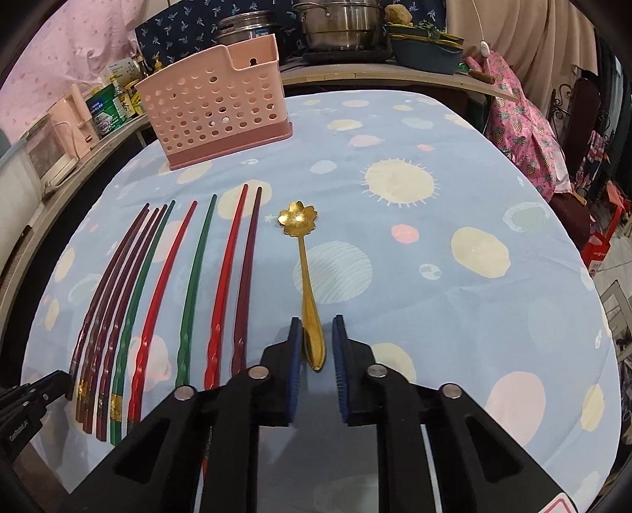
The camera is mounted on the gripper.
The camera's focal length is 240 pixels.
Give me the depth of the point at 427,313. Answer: Close to 12.5 centimetres.
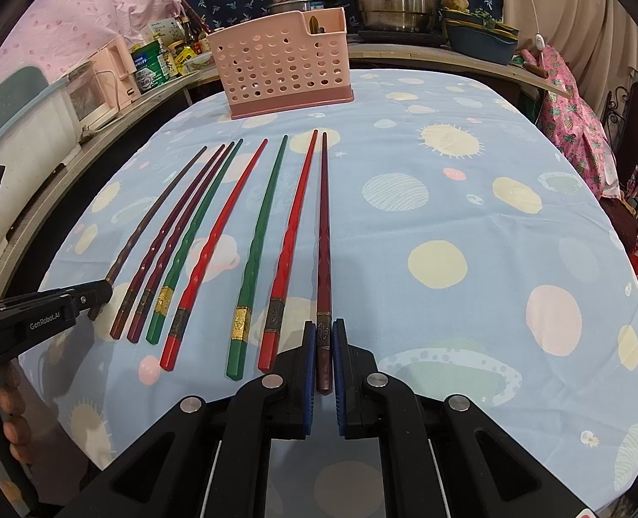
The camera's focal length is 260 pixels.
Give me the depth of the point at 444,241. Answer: Close to 15.1 centimetres.
